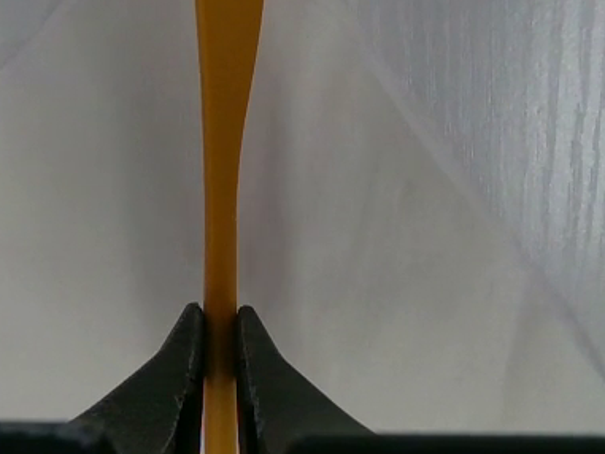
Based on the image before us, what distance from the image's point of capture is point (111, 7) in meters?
0.13

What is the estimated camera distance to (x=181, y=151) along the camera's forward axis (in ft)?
0.48

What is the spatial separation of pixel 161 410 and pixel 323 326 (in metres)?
0.08

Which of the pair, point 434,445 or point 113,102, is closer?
point 434,445

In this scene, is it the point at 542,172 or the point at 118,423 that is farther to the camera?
the point at 542,172

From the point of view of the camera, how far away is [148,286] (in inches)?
6.29

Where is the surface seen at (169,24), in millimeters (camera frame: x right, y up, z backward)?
(-29, 44, -135)

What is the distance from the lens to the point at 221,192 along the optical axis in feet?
0.47

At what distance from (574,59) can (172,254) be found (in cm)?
9.9

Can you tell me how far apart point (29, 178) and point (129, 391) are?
0.271 ft

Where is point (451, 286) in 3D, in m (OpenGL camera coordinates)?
(0.035, -0.014, -0.153)

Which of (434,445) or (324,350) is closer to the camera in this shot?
(434,445)

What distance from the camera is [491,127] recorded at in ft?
0.45

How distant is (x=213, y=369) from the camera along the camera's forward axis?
0.464 feet

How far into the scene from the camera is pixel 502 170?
0.14 metres

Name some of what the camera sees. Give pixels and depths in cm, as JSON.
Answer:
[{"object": "utensil", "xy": [224, 107], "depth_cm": 13.6}]

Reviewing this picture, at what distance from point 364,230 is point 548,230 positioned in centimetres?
4.1

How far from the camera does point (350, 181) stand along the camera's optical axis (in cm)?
14.5
